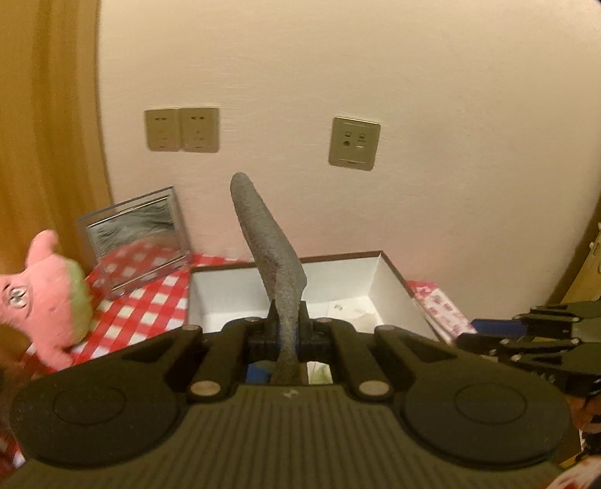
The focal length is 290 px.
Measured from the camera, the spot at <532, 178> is 45.6 centimetres away.
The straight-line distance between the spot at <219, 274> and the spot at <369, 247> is 31.5 centimetres.
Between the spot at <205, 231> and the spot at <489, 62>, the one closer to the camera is the spot at <489, 62>.
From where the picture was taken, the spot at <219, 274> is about 45.3 centimetres away.
